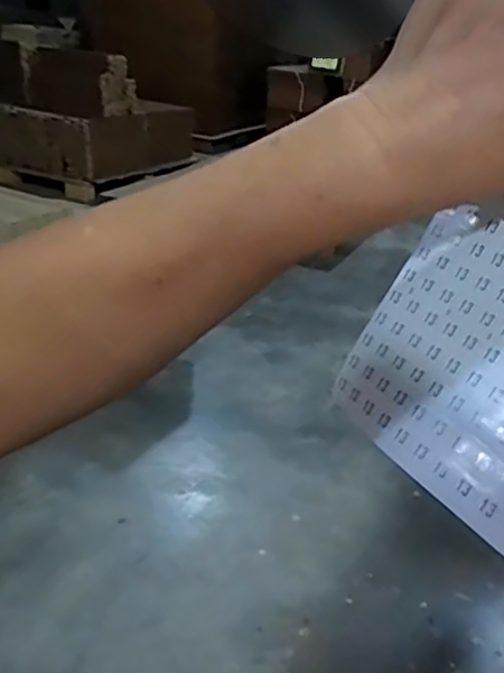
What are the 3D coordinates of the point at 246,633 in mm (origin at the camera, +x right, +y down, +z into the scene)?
(-5, 523, 1223)

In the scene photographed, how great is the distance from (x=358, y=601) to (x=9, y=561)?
684 millimetres

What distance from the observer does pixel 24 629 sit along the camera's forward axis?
122.8 cm

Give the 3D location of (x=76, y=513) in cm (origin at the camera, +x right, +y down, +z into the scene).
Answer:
(-37.5, 38.1, 153.3)

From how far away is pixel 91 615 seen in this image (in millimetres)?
1250

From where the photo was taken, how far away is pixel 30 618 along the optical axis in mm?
1250

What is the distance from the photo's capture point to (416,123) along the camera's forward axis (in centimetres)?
22.3

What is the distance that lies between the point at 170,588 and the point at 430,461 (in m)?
1.157

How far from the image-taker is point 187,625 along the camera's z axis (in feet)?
4.077

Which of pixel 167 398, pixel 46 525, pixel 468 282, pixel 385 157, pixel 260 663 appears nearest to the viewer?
pixel 385 157

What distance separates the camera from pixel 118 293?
25.1 centimetres

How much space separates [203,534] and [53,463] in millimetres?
479

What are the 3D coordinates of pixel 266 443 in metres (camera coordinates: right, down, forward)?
(0.041, 0.275, 1.766)

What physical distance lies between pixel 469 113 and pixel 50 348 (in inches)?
6.71

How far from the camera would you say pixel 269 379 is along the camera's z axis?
2074mm

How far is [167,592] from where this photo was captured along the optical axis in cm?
130.6

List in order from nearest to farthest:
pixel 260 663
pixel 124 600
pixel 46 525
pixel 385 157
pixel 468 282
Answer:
pixel 385 157
pixel 468 282
pixel 260 663
pixel 124 600
pixel 46 525

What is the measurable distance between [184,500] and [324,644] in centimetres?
48.8

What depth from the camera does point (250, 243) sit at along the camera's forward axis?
0.242 m

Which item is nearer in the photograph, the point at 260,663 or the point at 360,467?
the point at 260,663

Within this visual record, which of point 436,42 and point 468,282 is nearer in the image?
point 436,42

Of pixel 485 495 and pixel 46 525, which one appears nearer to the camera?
pixel 485 495

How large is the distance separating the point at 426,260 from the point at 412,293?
0.054 ft
